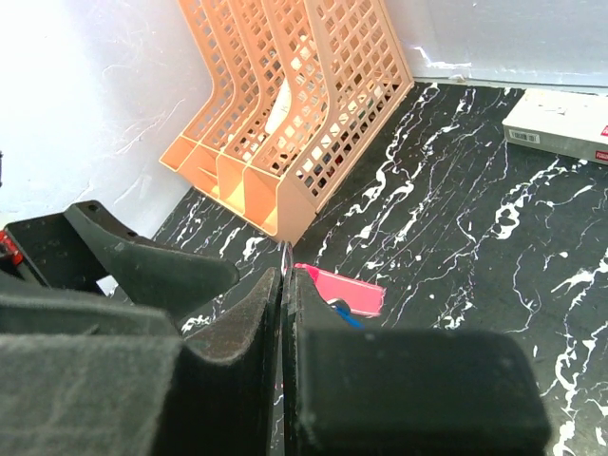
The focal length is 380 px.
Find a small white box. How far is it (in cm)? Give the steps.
Pixel: (560, 123)
Opposite edges: (553, 152), (564, 92)
Size in the image = sqrt((564 - 553)^2 + (152 - 92)^2) = 61 px
Real size: about 6.3 cm
Distance = focal length * real size / size in the image = 380 * 6.3 / 61 = 39.2 cm
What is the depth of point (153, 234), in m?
0.745
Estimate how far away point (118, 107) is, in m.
0.649
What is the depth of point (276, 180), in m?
0.494
